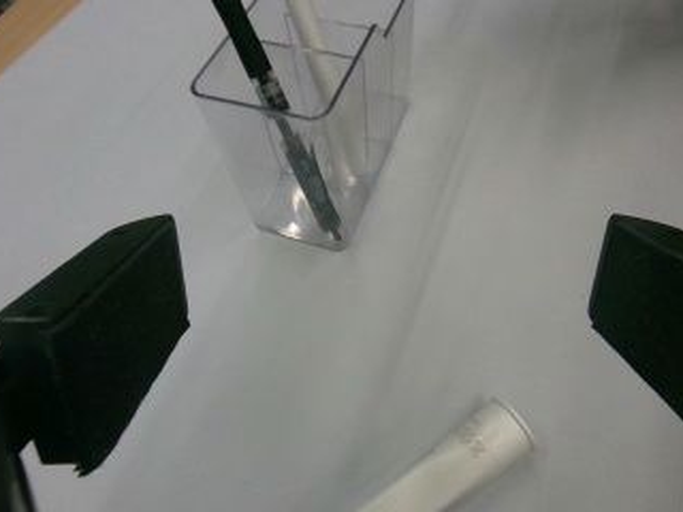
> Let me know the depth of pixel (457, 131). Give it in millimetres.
That's 298 mm.
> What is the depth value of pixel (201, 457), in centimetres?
Looks like 21.9 cm.
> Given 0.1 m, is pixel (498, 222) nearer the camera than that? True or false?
false
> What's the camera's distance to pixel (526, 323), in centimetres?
Around 23.3 cm.
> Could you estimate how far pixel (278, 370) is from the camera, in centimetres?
Estimated at 23.5 cm.
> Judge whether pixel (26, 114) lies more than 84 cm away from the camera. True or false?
false
